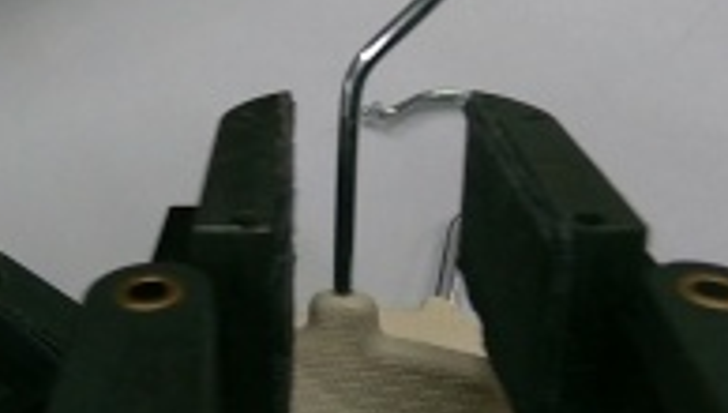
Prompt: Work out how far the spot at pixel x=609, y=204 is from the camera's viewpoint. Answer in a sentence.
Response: The spot at pixel x=609, y=204 has a depth from the camera of 80 mm.

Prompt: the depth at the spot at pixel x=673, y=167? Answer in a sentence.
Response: In this image, the depth of the spot at pixel x=673, y=167 is roughly 249 mm.

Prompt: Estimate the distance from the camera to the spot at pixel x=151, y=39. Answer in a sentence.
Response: The spot at pixel x=151, y=39 lies at roughly 283 mm from the camera.

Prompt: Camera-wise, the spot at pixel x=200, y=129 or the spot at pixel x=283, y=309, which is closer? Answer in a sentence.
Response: Measured from the camera, the closer of the spot at pixel x=200, y=129 and the spot at pixel x=283, y=309 is the spot at pixel x=283, y=309.

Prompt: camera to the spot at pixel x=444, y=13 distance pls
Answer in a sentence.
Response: From the lens, the spot at pixel x=444, y=13 is about 290 mm away.

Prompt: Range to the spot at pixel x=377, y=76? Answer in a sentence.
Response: The spot at pixel x=377, y=76 is at a depth of 272 mm.

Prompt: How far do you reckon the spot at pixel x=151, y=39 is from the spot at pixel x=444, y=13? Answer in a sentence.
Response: The distance separating the spot at pixel x=151, y=39 and the spot at pixel x=444, y=13 is roughly 105 mm.

